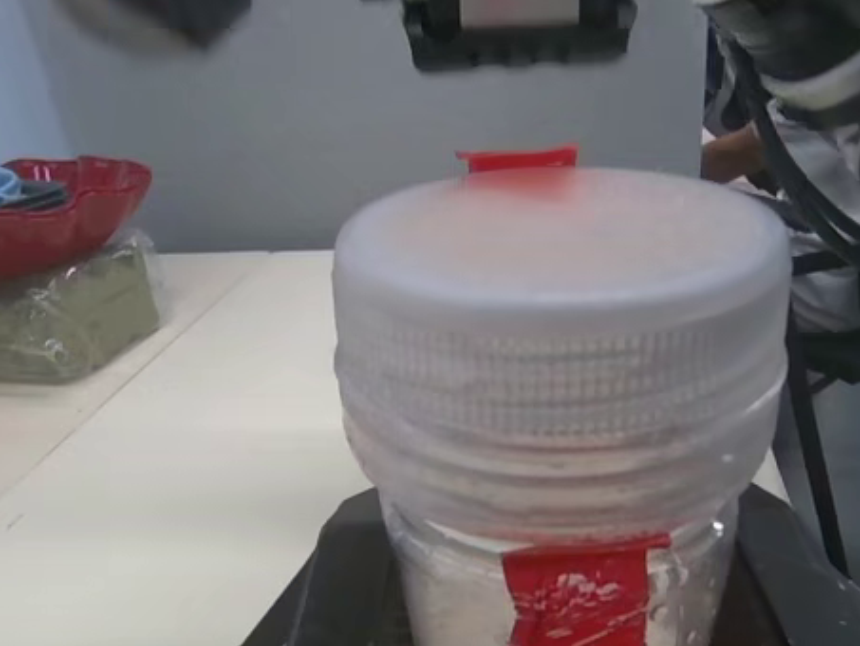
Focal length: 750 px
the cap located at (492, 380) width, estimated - 1.4 inches.
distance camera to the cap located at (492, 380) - 2.1 inches.
